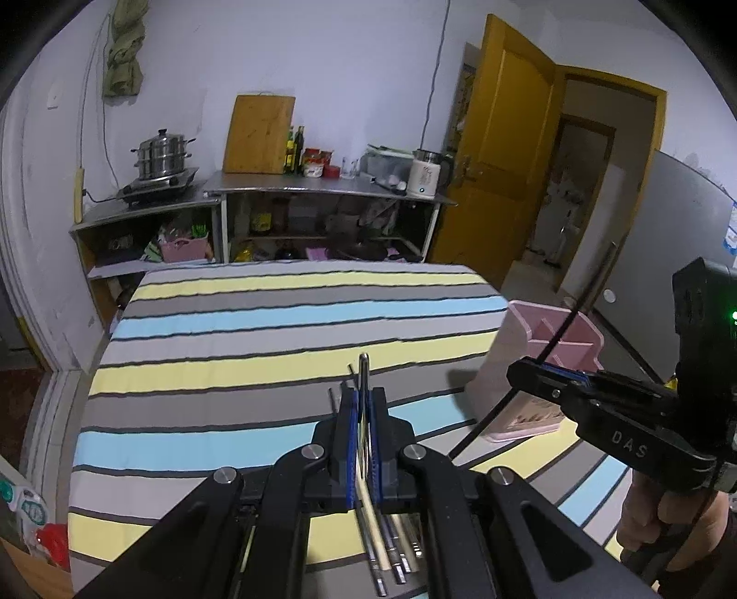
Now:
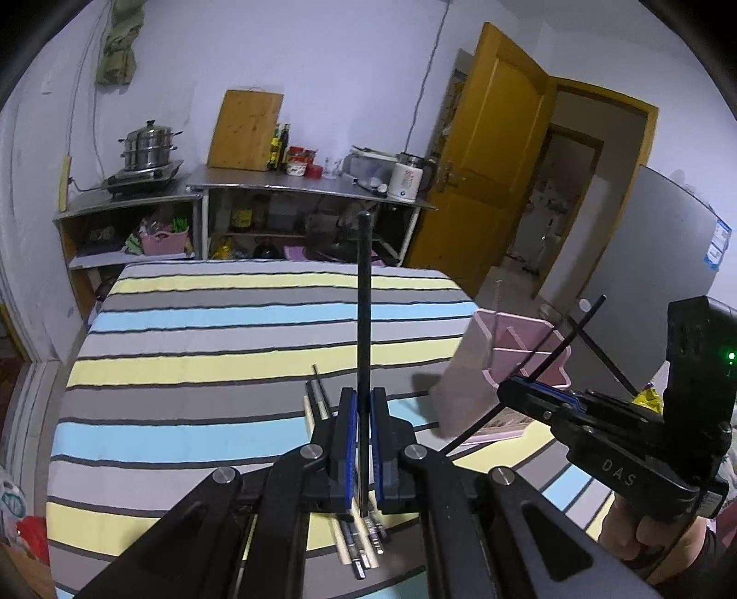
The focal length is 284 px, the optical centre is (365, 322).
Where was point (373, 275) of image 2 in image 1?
[401, 272]
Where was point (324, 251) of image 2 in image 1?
[346, 251]
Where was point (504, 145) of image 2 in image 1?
[519, 137]
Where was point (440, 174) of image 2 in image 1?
[458, 169]
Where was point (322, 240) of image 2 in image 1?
[343, 240]
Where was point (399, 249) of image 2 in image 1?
[421, 246]
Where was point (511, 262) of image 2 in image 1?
[532, 255]
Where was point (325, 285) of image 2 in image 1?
[353, 284]
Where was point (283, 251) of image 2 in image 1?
[304, 253]
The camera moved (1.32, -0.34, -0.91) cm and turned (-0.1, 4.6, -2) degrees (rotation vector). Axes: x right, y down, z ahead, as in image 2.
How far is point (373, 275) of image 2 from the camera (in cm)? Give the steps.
Same point in image 1: (401, 272)
Lens distortion: small
Without the rotation = (401, 272) rotated by (0.1, -4.6, 2) degrees = (380, 273)
Shift in x = 380 − 373 = 7 px, too small to triangulate
Depth by eye ≈ 61.0 cm
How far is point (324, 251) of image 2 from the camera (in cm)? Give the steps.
Same point in image 1: (346, 251)
Lens distortion: small
Without the rotation = (346, 251) rotated by (0.1, -4.6, 2) degrees = (325, 249)
Shift in y = 249 − 251 = -2 px, too small to triangulate
Depth by eye ≈ 136.5 cm
